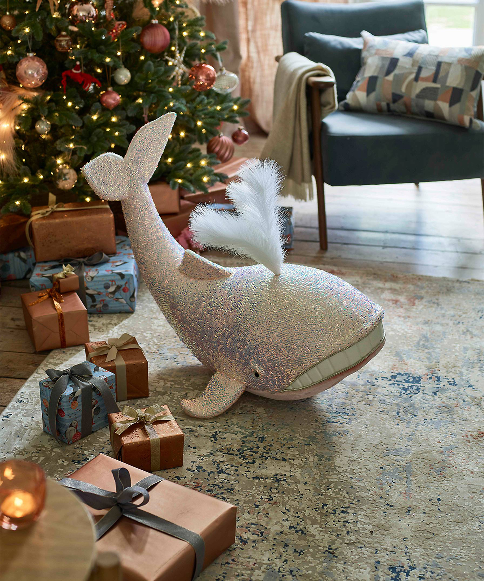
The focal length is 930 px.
Compared with the cream throw blanket near (296, 122), is the gift with velvet grey ribbon near (86, 388) closer to the camera? Yes or no?
Answer:
Yes.
What's the camera's distance to the spot at pixel (102, 165) (feet)? A rough figure will do. Answer in a sentence.
Answer:
The estimated depth of the spot at pixel (102, 165) from the camera is 8 ft.
Which is nearest the camera out of the spot at pixel (446, 133) and the plush whale toy near (242, 301)? Answer in a sentence.
Answer:
For the spot at pixel (446, 133) versus the plush whale toy near (242, 301), closer to the camera is the plush whale toy near (242, 301).
What is the distance between the camera and the spot at pixel (117, 250) (feet)? A rough figure will do. Tell me briefly.
Answer:
The spot at pixel (117, 250) sits 10 ft from the camera.
how about the spot at pixel (438, 411), is it farther than 10 ft from the camera
Yes or no?
Answer:
No.
